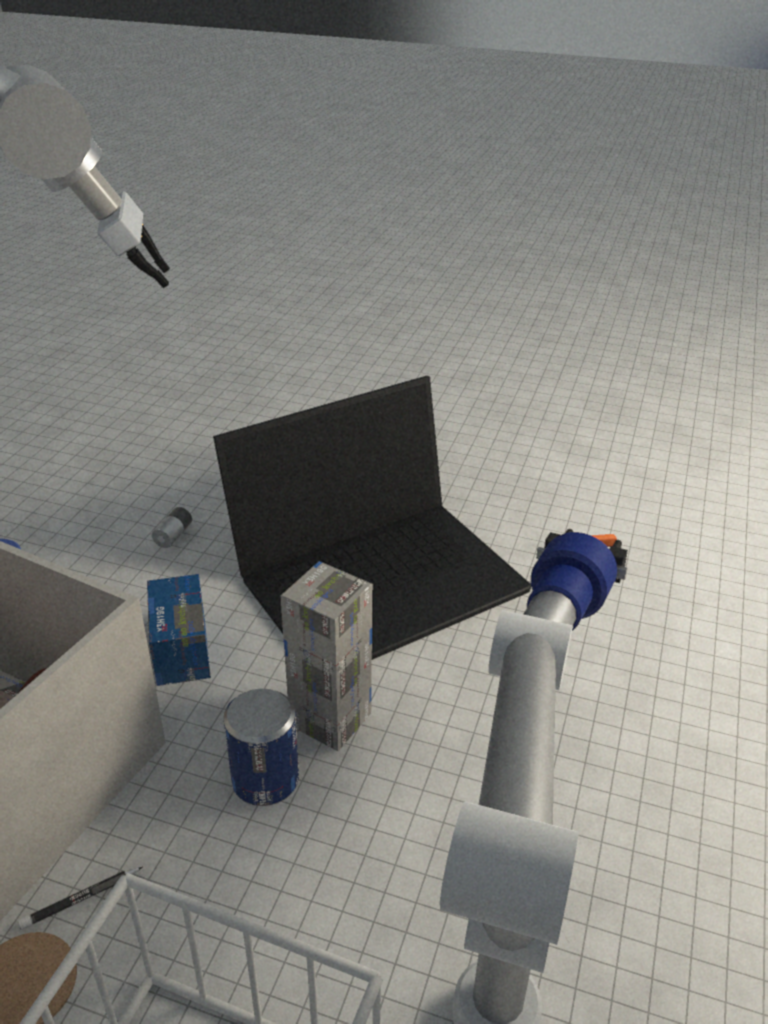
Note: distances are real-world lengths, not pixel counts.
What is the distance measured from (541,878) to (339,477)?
0.901 metres

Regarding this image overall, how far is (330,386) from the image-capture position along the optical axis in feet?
5.809

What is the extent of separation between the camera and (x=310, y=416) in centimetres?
127.5

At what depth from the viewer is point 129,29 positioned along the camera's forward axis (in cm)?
494.5

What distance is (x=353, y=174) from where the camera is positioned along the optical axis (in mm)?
2882

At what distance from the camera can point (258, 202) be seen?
8.694 feet

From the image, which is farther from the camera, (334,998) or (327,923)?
(327,923)

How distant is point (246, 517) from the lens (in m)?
1.270

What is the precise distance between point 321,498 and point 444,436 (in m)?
0.379

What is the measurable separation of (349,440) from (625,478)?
1.621 ft

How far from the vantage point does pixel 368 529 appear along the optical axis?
1382 mm

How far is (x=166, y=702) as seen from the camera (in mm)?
1122

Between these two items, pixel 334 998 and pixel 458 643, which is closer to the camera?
pixel 334 998

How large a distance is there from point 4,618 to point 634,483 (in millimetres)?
968

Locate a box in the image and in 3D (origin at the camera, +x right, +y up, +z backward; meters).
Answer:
(177, 630), at (-0.247, -0.142, -1.116)

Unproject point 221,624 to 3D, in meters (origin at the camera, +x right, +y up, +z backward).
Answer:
(-0.215, -0.149, -1.233)

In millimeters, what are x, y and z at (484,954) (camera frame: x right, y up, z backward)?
(78, -344, -726)

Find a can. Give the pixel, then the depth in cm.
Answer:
[262,746], 94.3 cm

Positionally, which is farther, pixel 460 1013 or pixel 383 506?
pixel 383 506
